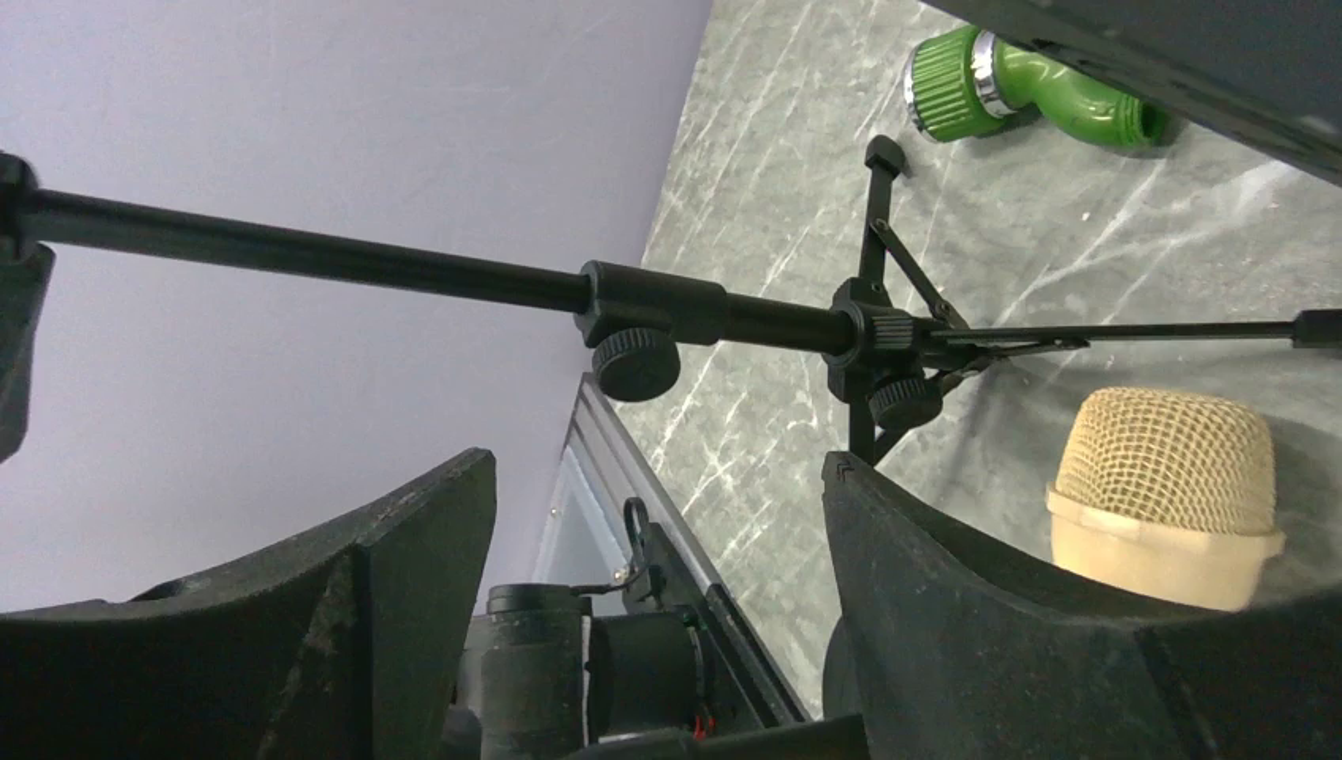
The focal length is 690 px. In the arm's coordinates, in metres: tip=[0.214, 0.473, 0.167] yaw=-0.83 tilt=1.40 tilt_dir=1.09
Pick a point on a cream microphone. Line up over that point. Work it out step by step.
Cream microphone: pixel (1162, 491)
Spot straight below the gripper: (1097, 502)
Offset right in the image ~ 0.042 m
Offset up in the image ~ -0.004 m
Image right, in the arm's axes = (cos(yaw), sin(yaw)) = (cos(-0.83), sin(-0.83)) = (0.675, -0.738)
Image up, in the arm's axes = (-sin(yaw), cos(yaw)) = (0.738, 0.675)
Move = offset right * image right + offset up * image up = 0.042 * (0.675, -0.738) + (-0.004) * (0.738, 0.675) = (0.025, -0.034) m
New position = tip + move = (0.214, 0.473) + (0.025, -0.034) = (0.239, 0.439) m
Distance to move = sqrt(0.025**2 + (-0.034)**2) = 0.042 m
Lined up before the move (within 0.02 m)? 0.042 >= 0.02, so no
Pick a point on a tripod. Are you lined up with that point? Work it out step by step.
Tripod: pixel (901, 357)
Spot straight below the gripper: (1097, 502)
Offset right in the image ~ -0.015 m
Offset up in the image ~ 0.043 m
Image right, in the arm's axes = (cos(yaw), sin(yaw)) = (cos(-0.83), sin(-0.83)) = (0.675, -0.738)
Image up, in the arm's axes = (-sin(yaw), cos(yaw)) = (0.738, 0.675)
Move = offset right * image right + offset up * image up = -0.015 * (0.675, -0.738) + 0.043 * (0.738, 0.675) = (0.022, 0.040) m
New position = tip + move = (0.214, 0.473) + (0.022, 0.040) = (0.236, 0.513) m
Distance to move = sqrt(0.022**2 + 0.040**2) = 0.046 m
Lined up (within 0.02 m)? 0.046 >= 0.02, so no
